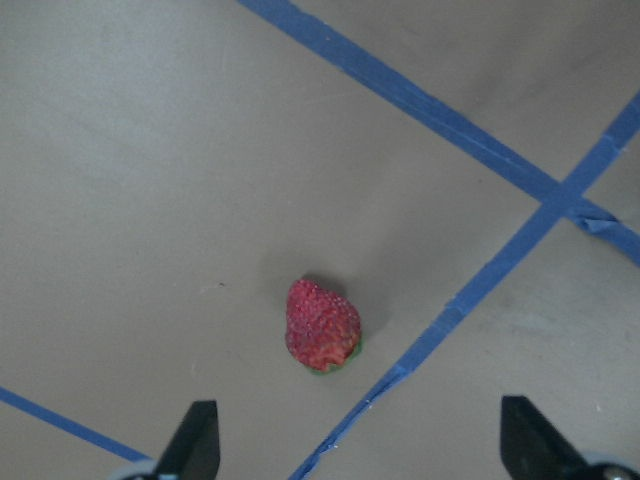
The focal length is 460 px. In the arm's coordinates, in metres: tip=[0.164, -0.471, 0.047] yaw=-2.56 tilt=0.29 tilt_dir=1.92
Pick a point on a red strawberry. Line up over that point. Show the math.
Red strawberry: pixel (323, 322)
Going straight down, the gripper lands at: (356, 356)
Gap right in the image ≈ -0.013 m
Gap up in the image ≈ 0.017 m
Image right, in the arm's axes = (cos(yaw), sin(yaw)) = (cos(-2.56), sin(-2.56)) = (-0.836, -0.549)
Image up, in the arm's axes = (-sin(yaw), cos(yaw)) = (0.549, -0.836)
Move = gap right * image right + gap up * image up = -0.013 * (-0.836, -0.549) + 0.017 * (0.549, -0.836) = (0.020, -0.007) m
Target = tip + move = (0.164, -0.471) + (0.020, -0.007) = (0.184, -0.478) m
Distance to move = sqrt(0.020^2 + (-0.007)^2) = 0.021 m
Lined up before the move (within 0.02 m)? 0.021 >= 0.02, so no
